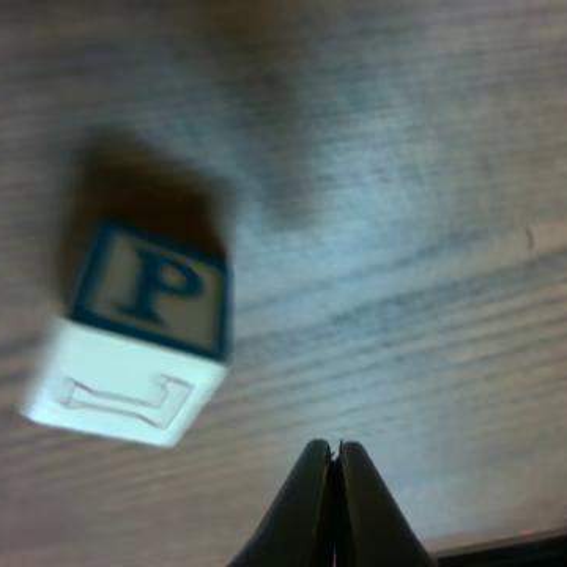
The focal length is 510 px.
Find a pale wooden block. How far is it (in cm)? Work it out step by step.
Position in the image: (133, 369)
Opposite edges: (107, 435), (174, 246)
Apparent span = sqrt((174 - 107)**2 + (435 - 246)**2) = 201 px
True span ~ 3.9 cm
Distance from the camera = focal length * true span / apparent span = 510 * 3.9 / 201 = 9.9 cm
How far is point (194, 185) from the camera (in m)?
0.102
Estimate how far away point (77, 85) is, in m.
0.086
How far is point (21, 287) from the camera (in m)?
0.113
